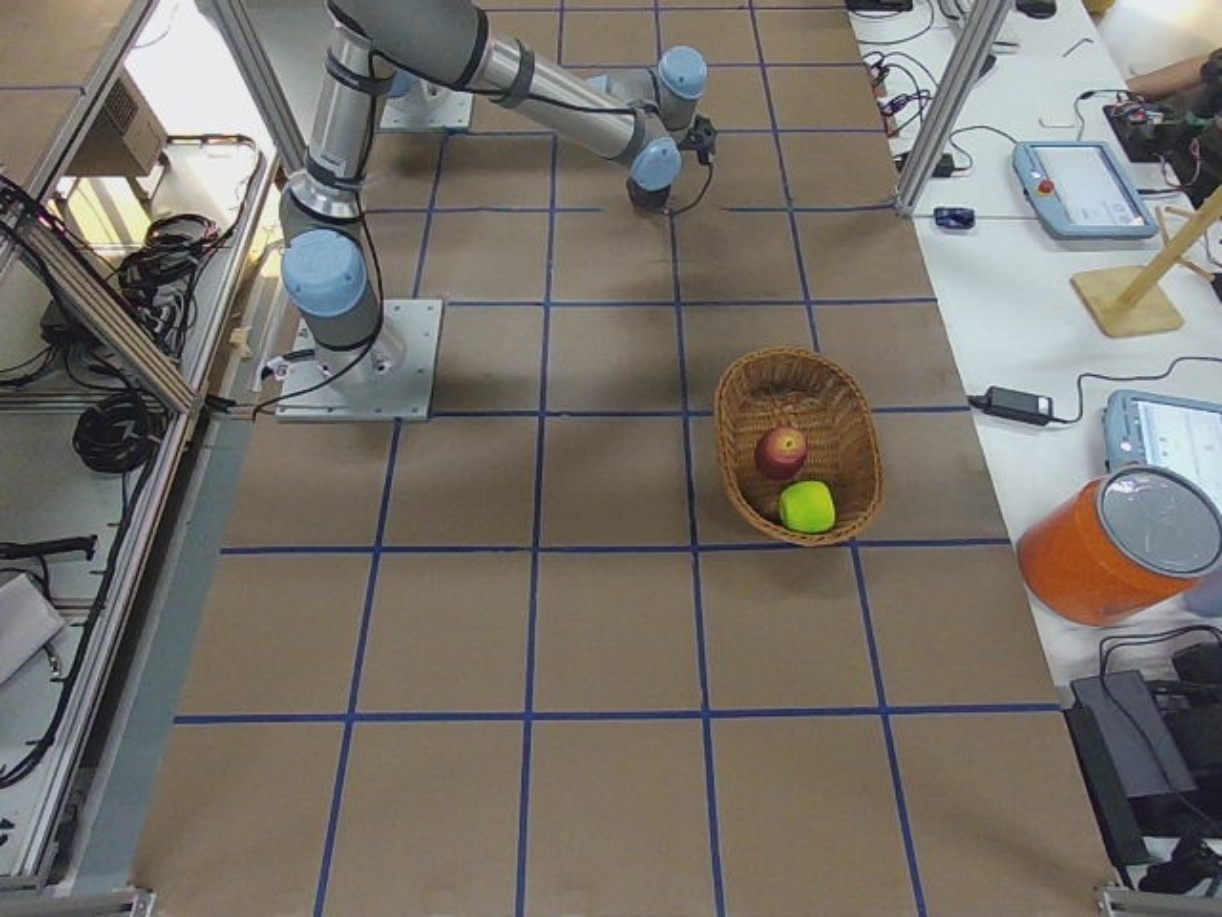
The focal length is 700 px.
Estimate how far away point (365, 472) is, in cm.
113.1
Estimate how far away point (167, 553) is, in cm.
191.8
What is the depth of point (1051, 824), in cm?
87.5
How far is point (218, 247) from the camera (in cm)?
227.5
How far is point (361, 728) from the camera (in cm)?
94.1
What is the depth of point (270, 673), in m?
0.977
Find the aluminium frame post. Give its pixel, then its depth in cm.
(978, 41), 110.2 cm
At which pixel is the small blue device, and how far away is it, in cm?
(944, 216), 149.4 cm
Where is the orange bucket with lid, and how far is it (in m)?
(1125, 541), 0.921 m
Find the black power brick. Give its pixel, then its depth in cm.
(997, 400), 126.1 cm
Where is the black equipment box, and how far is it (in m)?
(1150, 753), 0.901 m
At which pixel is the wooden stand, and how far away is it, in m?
(1125, 300), 1.371 m
